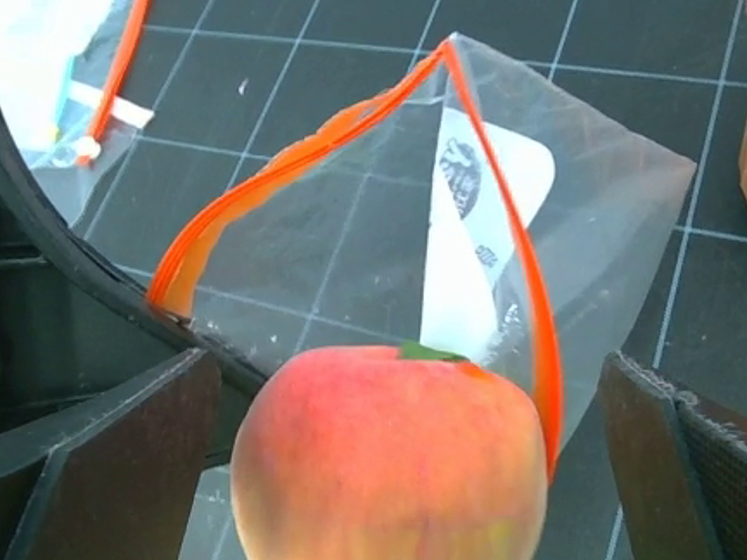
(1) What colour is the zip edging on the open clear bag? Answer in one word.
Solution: Orange
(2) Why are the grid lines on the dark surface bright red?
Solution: The grid lines aren't red; they're a pale, whitish blue.
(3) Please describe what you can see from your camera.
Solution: A red and yellow peach-like fruit is close to the camera, between the dark gripper fingers. Behind it, an open clear plastic bag with a coloured zip edge and a white label inside lies on a dark surface marked with a grid. Part of another clear bag is at the top left, and a black curved object is at the left edge.
